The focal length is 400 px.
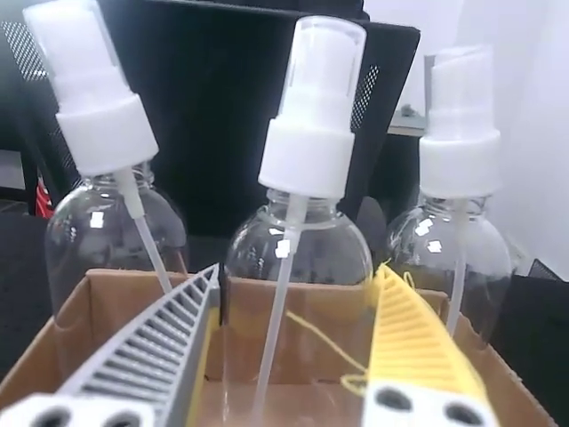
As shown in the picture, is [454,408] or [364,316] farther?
[364,316]

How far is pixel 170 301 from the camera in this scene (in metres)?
0.105

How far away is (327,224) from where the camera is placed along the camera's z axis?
0.372 feet

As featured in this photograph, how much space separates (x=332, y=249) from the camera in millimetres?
114

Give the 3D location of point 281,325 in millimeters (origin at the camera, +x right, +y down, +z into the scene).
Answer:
(-1, 32, 114)

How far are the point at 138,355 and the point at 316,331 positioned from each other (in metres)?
0.049

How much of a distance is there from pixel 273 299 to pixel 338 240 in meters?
0.025

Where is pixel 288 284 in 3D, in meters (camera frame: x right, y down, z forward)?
(0.001, 0.020, 0.111)

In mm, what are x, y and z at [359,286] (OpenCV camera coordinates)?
(22, 21, 115)

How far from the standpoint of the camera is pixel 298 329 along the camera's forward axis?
0.375ft

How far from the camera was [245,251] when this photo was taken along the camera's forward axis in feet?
0.379

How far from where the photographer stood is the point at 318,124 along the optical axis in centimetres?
10.4

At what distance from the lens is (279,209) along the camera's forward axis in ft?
0.368

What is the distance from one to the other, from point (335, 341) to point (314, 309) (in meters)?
0.012

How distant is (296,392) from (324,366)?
12mm

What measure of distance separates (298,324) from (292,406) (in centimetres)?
2.8

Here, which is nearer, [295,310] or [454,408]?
[454,408]

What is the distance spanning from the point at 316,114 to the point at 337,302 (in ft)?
0.170

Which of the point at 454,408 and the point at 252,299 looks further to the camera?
the point at 252,299

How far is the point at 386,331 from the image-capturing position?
3.86 inches

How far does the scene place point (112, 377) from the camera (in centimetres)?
8.1
